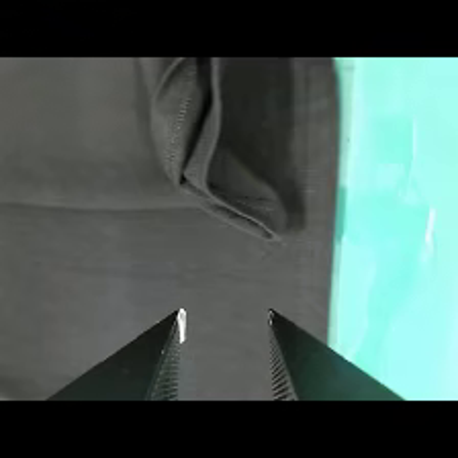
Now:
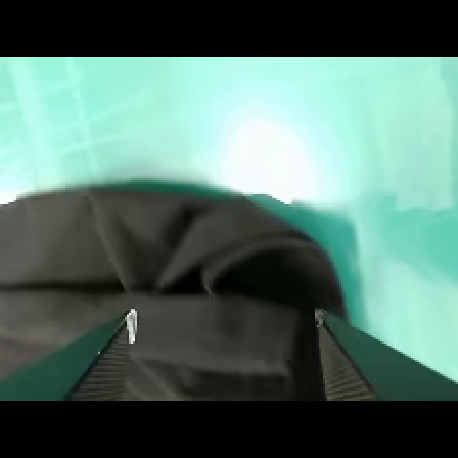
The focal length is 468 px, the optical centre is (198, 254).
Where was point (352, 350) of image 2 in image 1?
on the gripper
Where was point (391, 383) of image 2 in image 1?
on the gripper
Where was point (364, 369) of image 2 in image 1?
on the gripper
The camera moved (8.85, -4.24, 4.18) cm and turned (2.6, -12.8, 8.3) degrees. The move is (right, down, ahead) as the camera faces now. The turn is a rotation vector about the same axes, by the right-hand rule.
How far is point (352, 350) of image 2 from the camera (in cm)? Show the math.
Same point in image 1: it moves with the camera, so can't triangulate
Depth ~ 14.0 cm
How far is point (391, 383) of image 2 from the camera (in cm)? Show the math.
Same point in image 1: it moves with the camera, so can't triangulate
Depth ~ 11.7 cm
